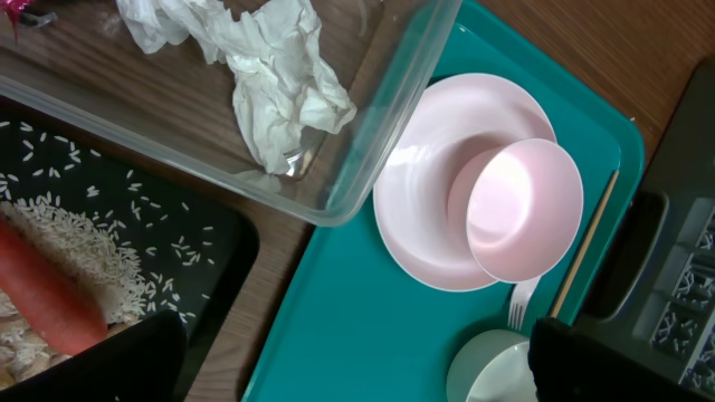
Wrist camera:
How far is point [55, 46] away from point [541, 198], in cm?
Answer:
38.7 cm
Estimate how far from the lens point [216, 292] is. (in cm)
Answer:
27.2 cm
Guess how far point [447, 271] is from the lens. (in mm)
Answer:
329 mm
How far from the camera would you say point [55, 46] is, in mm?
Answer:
221 mm
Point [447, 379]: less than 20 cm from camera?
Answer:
no
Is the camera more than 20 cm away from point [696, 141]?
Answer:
yes
